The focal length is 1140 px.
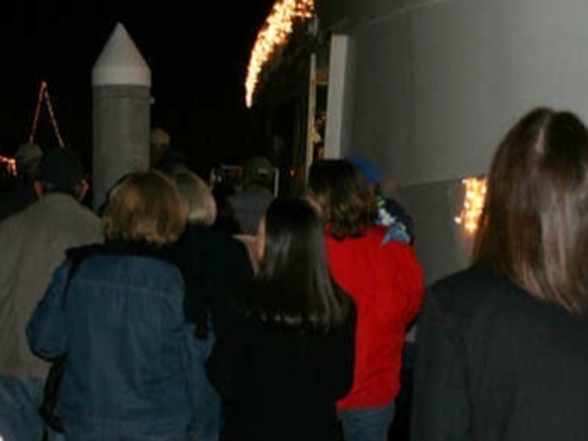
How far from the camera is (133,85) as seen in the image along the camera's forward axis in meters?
9.92

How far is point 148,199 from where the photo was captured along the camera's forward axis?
4.66 meters

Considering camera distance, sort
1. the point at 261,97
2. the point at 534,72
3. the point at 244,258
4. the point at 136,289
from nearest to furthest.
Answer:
the point at 136,289, the point at 244,258, the point at 534,72, the point at 261,97

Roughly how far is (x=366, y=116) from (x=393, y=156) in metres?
0.66

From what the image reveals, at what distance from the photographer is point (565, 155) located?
9.26 ft

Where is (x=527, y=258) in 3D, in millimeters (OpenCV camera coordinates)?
(578, 94, 2804)

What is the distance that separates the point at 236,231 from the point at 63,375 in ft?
10.5

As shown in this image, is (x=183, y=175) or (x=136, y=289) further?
(x=183, y=175)

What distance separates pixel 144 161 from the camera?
9963 mm

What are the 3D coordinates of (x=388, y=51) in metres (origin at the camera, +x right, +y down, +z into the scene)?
(0.80, -1.40, 9.62)

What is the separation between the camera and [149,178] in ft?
15.6

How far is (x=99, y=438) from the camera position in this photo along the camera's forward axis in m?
4.59

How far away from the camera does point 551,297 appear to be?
276 cm

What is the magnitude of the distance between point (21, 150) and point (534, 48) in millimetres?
4149

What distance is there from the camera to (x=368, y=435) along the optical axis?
5.21 metres

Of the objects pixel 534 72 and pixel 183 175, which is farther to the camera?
pixel 534 72

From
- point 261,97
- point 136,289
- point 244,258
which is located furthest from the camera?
point 261,97

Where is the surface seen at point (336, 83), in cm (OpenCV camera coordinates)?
(40, -125, 1064)

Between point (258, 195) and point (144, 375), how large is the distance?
3518mm

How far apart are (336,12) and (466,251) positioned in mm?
3810

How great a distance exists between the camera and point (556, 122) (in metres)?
2.87

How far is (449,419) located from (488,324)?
26 cm
